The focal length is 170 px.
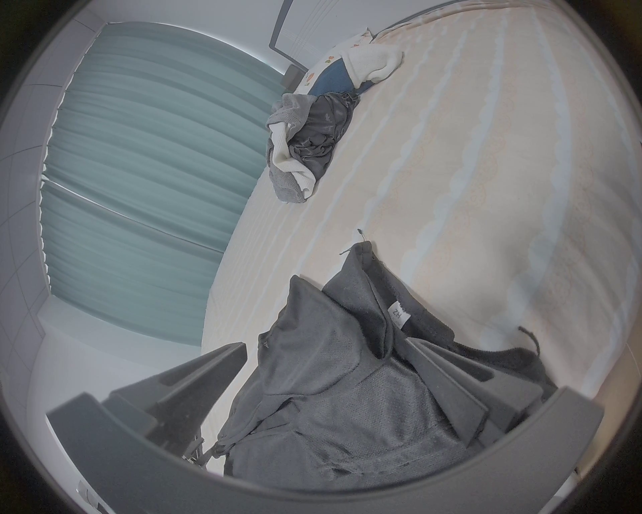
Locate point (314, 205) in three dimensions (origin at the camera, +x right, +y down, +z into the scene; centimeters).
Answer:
(-1.1, -8.9, 29.2)

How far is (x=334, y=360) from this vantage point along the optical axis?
0.417ft

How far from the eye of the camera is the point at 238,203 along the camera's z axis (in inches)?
57.12

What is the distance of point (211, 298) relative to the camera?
1.150m

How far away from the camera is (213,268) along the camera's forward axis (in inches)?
64.14

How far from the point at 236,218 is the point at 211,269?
0.616 metres

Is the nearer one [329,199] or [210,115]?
[329,199]

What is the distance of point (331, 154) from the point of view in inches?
12.18

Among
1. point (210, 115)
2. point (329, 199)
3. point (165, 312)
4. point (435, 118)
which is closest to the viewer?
point (435, 118)

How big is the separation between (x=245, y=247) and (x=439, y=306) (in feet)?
2.165

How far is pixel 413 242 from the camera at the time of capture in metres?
0.132

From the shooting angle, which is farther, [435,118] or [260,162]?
[260,162]

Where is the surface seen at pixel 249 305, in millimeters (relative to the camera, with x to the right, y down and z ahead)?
(-174, 118, 395)

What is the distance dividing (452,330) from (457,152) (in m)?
0.149

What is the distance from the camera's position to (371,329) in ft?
0.393

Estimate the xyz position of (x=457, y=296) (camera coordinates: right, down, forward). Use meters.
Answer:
(0.089, 0.026, 0.094)

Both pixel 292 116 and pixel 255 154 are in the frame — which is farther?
pixel 255 154

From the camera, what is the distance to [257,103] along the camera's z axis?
1.103m

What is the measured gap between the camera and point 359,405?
10.7 centimetres

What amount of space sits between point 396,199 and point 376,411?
0.183 m

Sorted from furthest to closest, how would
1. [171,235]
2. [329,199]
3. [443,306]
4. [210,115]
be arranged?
[171,235], [210,115], [329,199], [443,306]

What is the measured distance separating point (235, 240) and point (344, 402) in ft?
3.366

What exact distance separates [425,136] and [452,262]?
0.475 feet
